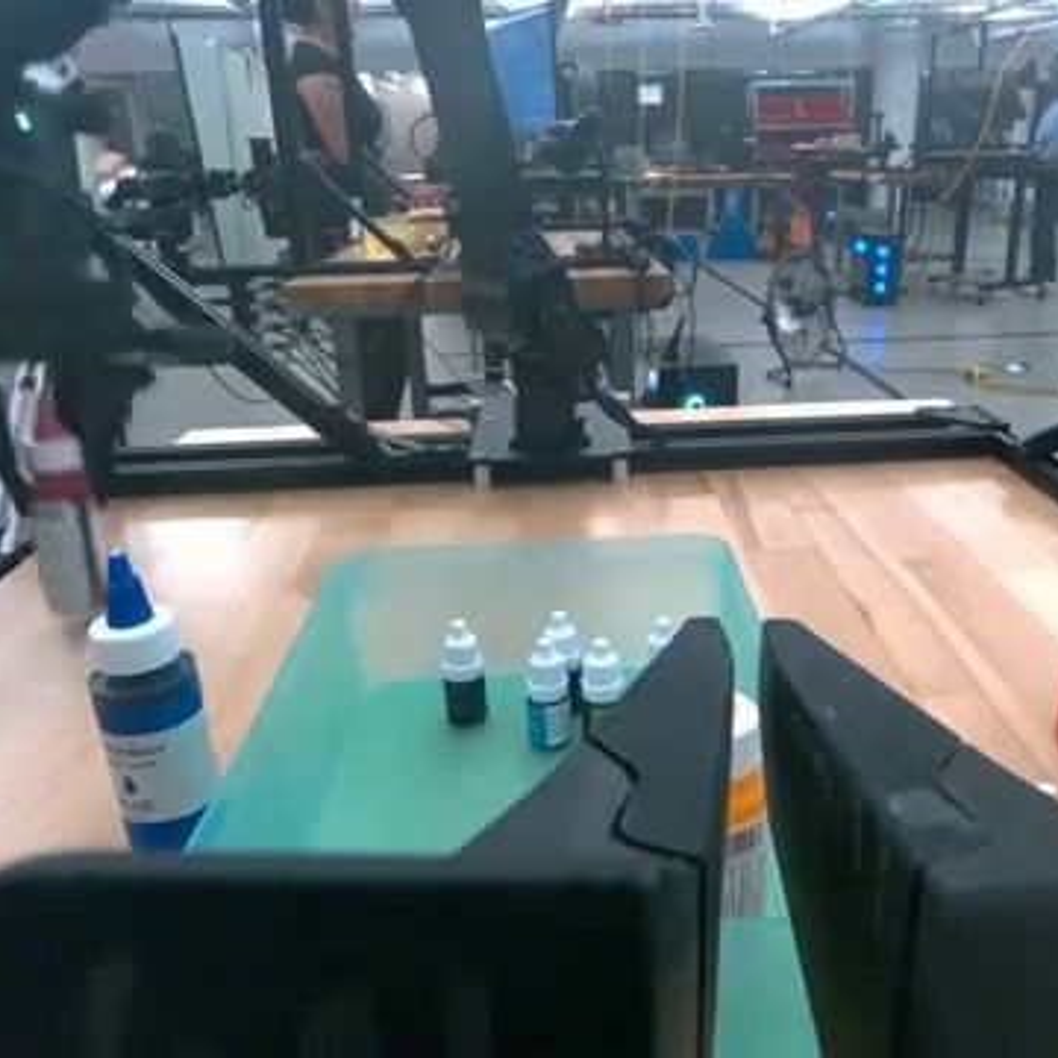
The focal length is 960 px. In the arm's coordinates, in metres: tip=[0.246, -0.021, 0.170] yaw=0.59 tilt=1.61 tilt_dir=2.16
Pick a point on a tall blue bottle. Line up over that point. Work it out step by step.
Tall blue bottle: pixel (142, 686)
Where the gripper would land: below the picture
Error right in the picture ≈ -0.162 m
Error up in the picture ≈ 0.153 m
Picture right, in the arm's axes = (cos(yaw), sin(yaw)) = (cos(0.59), sin(0.59)) = (0.831, 0.556)
Picture up, in the arm's axes = (-sin(yaw), cos(yaw)) = (-0.556, 0.831)
Move = error right × picture right + error up × picture up = -0.162 × (0.831, 0.556) + 0.153 × (-0.556, 0.831) = (-0.220, 0.037) m
Target = tip + move = (0.246, -0.021) + (-0.220, 0.037) = (0.026, 0.016) m
Length of the move = √((-0.220)² + 0.037²) = 0.223 m
Already lined up (within 0.02 m)? 0.223 ≥ 0.02, so no
